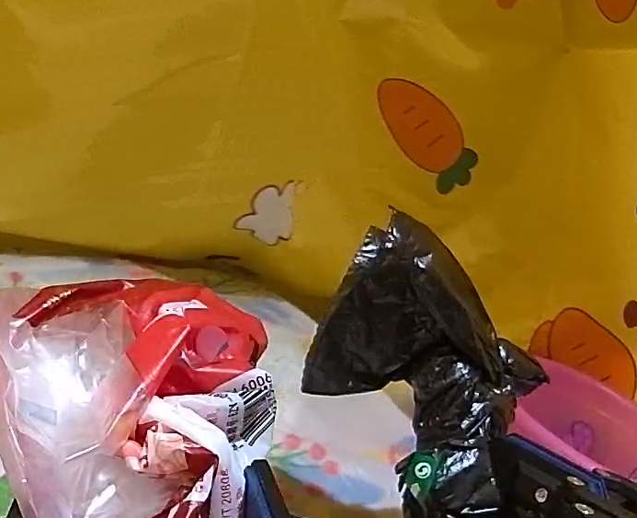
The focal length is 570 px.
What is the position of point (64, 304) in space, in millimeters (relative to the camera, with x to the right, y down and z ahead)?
(-58, 10, 120)

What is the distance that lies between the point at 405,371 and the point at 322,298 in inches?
15.27

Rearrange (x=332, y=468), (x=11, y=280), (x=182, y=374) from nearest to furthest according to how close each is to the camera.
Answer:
(x=182, y=374), (x=332, y=468), (x=11, y=280)

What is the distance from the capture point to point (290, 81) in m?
0.440

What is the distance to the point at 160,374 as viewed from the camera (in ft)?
0.365

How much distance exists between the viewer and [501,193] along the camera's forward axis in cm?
71.5

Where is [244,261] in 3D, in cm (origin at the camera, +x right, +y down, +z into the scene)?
(-7.0, 0.3, 53.6)

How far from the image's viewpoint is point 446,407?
0.223m

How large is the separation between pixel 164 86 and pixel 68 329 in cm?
31.3

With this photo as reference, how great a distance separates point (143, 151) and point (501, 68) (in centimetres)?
45.2

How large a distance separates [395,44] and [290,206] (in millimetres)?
237

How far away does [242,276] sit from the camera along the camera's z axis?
0.557 m

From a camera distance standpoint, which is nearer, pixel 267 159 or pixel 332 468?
pixel 332 468

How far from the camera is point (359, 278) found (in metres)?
0.220

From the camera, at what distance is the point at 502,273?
728mm

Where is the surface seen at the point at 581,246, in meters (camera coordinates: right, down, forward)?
(0.333, -0.027, 0.648)

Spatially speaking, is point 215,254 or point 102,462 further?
point 215,254

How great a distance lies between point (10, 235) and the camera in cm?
41.8

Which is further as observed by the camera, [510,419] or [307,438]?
[307,438]

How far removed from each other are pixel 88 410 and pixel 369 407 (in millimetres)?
368

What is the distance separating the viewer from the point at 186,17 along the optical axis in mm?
366

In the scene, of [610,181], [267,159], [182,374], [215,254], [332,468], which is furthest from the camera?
[610,181]

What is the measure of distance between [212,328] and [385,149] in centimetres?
53.4
